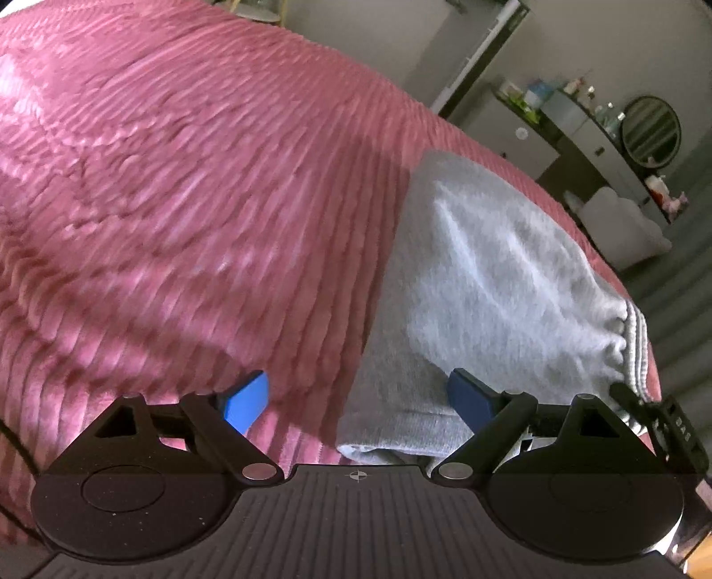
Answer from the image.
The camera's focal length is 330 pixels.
point (154, 248) camera range (inches):
7
sensor-to-point (278, 529) distance (inches):
2
point (230, 52) vs point (298, 276) nearer:
point (298, 276)
Euclidean point (257, 469)–point (154, 248) (inches):
7
camera-to-point (174, 145) distance (inches):
9
point (278, 529) to point (230, 52) straight line (inches):
21
